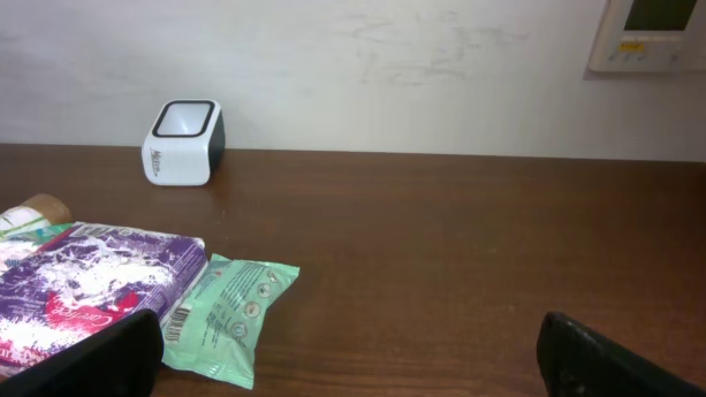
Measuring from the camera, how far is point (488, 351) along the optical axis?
11.66 inches

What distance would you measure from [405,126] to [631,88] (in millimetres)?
336

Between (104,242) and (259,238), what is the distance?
6.02 inches

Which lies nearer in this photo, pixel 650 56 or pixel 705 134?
pixel 650 56

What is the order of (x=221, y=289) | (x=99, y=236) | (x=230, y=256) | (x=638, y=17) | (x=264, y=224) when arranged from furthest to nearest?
(x=638, y=17)
(x=264, y=224)
(x=230, y=256)
(x=99, y=236)
(x=221, y=289)

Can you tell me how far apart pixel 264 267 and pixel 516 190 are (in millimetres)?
369

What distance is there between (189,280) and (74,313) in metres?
0.077

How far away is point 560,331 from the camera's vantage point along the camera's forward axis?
8.7 centimetres

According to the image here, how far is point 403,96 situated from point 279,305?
379 mm

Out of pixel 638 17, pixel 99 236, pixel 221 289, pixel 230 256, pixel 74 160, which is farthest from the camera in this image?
pixel 74 160

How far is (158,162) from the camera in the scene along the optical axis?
0.493 meters

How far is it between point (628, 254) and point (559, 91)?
10.77 inches

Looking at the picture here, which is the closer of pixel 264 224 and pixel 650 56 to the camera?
pixel 264 224

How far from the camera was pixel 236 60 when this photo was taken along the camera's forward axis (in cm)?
55.7

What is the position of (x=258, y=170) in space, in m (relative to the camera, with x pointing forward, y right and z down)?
(0.563, -0.143, -0.042)

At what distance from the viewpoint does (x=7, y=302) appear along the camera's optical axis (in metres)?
0.250

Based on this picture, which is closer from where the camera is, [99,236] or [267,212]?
[99,236]

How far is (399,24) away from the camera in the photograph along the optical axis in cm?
52.4

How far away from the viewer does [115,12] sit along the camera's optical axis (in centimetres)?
52.8

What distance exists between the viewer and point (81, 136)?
0.630 metres

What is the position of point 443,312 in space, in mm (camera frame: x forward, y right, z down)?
(330, 80, 100)

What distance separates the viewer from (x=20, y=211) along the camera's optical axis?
36.3 centimetres

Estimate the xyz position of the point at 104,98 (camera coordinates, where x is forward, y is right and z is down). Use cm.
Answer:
(59.4, -40.6, -16.3)
